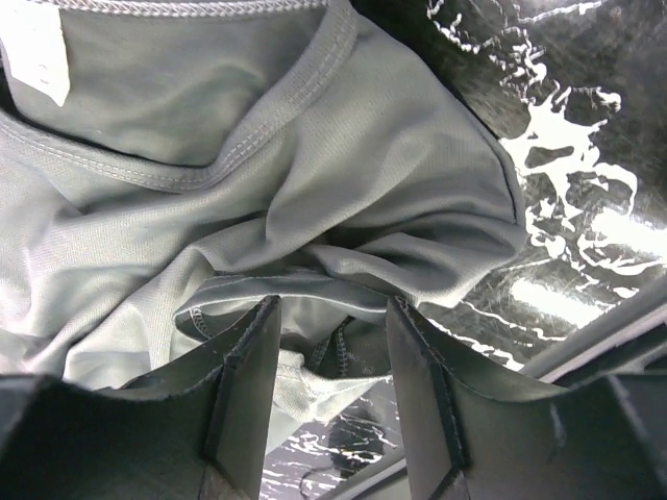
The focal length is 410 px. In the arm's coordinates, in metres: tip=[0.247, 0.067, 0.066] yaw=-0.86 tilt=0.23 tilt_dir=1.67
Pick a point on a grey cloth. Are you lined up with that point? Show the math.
Grey cloth: at (357, 176)
Spot straight below the gripper: (348, 246)
Gap right in the image ~ 0.001 m
Gap up in the image ~ 0.026 m
Image right, in the arm's axes = (cos(yaw), sin(yaw)) = (cos(-0.86), sin(-0.86)) = (0.652, -0.758)
Image up, in the arm's axes = (-sin(yaw), cos(yaw)) = (0.758, 0.652)
Move = gap right * image right + gap up * image up = 0.001 * (0.652, -0.758) + 0.026 * (0.758, 0.652) = (0.020, 0.016) m
Goal = tip + move = (0.247, 0.067) + (0.020, 0.016) = (0.267, 0.083) m
Distance to move = sqrt(0.020**2 + 0.016**2) = 0.026 m
Lined up (within 0.02 m)? 0.026 >= 0.02, so no
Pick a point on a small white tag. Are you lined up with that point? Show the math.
Small white tag: at (31, 28)
Spot straight below the gripper: (348, 246)
Gap right in the image ~ -0.109 m
Gap up in the image ~ 0.080 m
Image right, in the arm's axes = (cos(yaw), sin(yaw)) = (cos(-0.86), sin(-0.86)) = (0.652, -0.758)
Image up, in the arm's axes = (-sin(yaw), cos(yaw)) = (0.758, 0.652)
Move = gap right * image right + gap up * image up = -0.109 * (0.652, -0.758) + 0.080 * (0.758, 0.652) = (-0.010, 0.135) m
Goal = tip + move = (0.247, 0.067) + (-0.010, 0.135) = (0.237, 0.202) m
Distance to move = sqrt((-0.010)**2 + 0.135**2) = 0.135 m
Lined up (within 0.02 m)? 0.135 >= 0.02, so no
